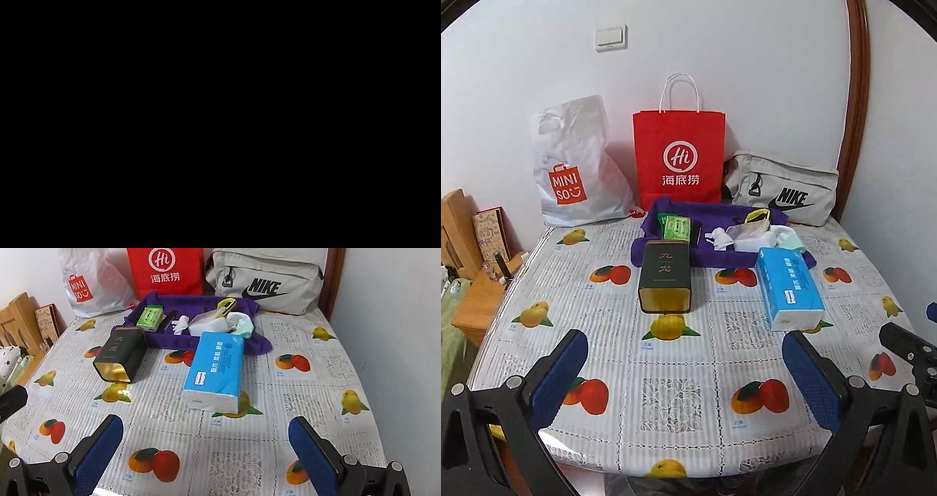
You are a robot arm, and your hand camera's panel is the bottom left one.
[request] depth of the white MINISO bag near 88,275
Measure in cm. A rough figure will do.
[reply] 47 centimetres
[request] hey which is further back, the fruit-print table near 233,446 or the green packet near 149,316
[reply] the green packet
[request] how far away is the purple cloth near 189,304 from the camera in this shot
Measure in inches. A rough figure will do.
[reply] 23 inches
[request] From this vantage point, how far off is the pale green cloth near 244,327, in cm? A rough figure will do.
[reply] 44 centimetres
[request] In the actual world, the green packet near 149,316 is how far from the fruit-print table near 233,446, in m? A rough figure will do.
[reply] 0.38 metres
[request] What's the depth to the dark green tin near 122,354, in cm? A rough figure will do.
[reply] 36 centimetres
